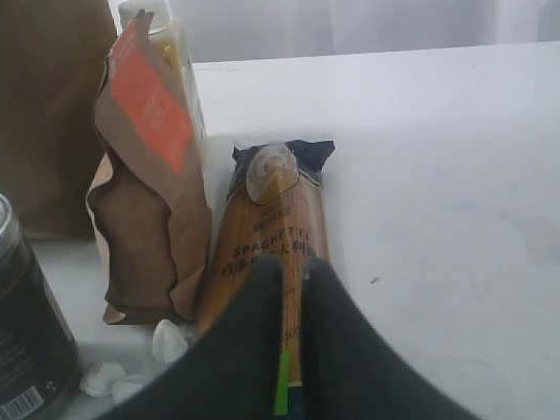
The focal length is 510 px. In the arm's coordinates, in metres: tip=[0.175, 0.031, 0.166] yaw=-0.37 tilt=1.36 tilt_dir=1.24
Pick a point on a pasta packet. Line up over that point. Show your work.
Pasta packet: pixel (268, 234)
Going straight down, the gripper lands: below the image
Offset right in the image ≈ -0.039 m
Offset up in the image ≈ 0.186 m
Image right, in the arm's axes = (cos(yaw), sin(yaw)) = (cos(-0.37), sin(-0.37)) = (0.932, -0.362)
Image up, in the arm's axes = (-sin(yaw), cos(yaw)) = (0.362, 0.932)
Move = offset right · image right + offset up · image up = -0.039 · (0.932, -0.362) + 0.186 · (0.362, 0.932) = (0.031, 0.187) m
New position = tip + move = (0.175, 0.031) + (0.031, 0.187) = (0.206, 0.218) m
Distance to move = √(0.031² + 0.187²) = 0.190 m
Lined up before the move (within 0.02 m)? 0.190 ≥ 0.02, so no
